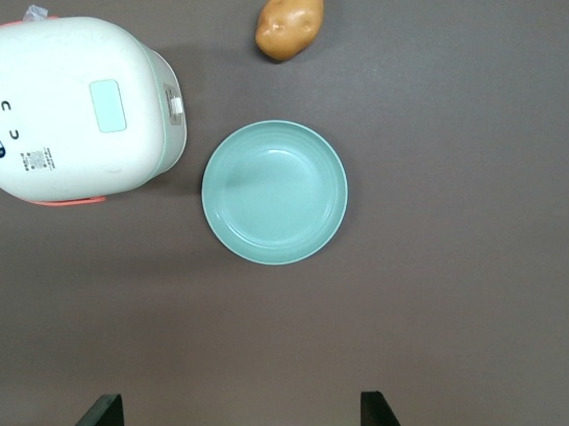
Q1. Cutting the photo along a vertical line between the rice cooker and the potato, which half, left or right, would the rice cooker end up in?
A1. Left

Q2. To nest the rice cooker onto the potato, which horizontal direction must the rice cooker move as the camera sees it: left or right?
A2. Right

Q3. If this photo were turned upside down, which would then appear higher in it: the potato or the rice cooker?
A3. The rice cooker

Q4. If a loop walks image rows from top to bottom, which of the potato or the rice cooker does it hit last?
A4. The rice cooker

